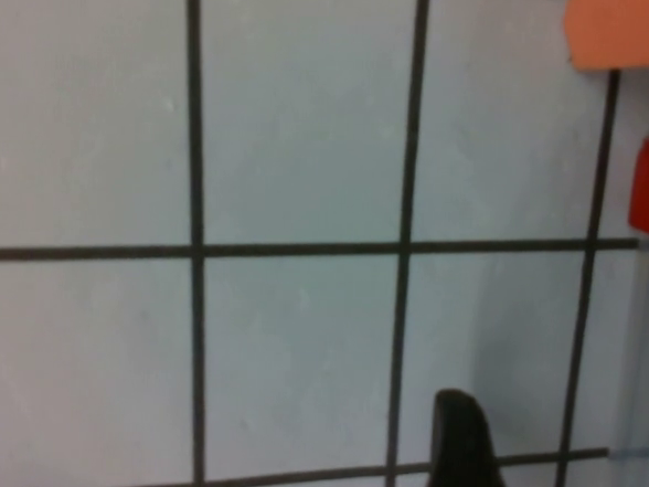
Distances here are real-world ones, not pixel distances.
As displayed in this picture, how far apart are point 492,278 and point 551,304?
1.7 centimetres

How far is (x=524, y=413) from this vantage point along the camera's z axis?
0.171 m

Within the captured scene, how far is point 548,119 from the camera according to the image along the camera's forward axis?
0.526ft

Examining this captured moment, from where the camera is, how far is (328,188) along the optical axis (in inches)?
5.99

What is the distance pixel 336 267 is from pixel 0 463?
0.282 feet

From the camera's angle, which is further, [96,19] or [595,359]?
[595,359]

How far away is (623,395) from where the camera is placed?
174mm

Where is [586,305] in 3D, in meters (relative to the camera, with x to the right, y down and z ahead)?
(0.066, 0.016, 0.168)

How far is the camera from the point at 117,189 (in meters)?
0.143

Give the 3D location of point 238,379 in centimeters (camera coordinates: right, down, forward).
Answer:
(-2.0, 3.2, 15.6)

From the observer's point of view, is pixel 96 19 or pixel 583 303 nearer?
pixel 96 19

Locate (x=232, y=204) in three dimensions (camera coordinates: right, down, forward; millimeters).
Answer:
(-20, -9, 148)

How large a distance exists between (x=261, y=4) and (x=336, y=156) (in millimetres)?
36

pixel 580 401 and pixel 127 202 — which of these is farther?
pixel 580 401

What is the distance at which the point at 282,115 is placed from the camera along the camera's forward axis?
14.7 centimetres

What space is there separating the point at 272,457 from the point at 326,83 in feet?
0.291

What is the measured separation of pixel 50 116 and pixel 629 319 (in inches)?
5.71

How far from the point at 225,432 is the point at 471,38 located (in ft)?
0.352

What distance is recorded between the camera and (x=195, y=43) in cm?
13.8

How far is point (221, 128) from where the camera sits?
0.145 metres

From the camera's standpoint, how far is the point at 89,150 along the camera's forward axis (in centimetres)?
14.0
